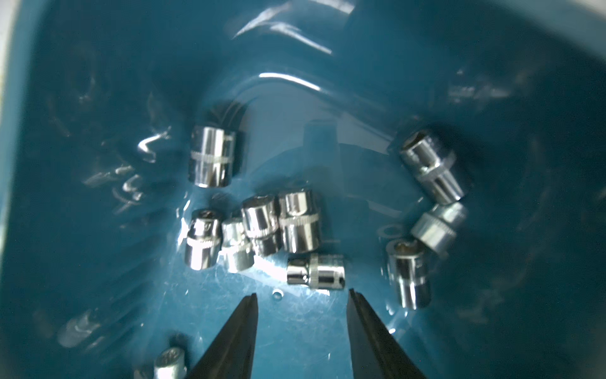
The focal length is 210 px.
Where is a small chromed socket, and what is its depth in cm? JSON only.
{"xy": [213, 141], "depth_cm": 9.4}
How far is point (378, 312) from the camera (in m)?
0.120
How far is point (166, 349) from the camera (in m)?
0.136
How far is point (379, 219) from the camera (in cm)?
11.1
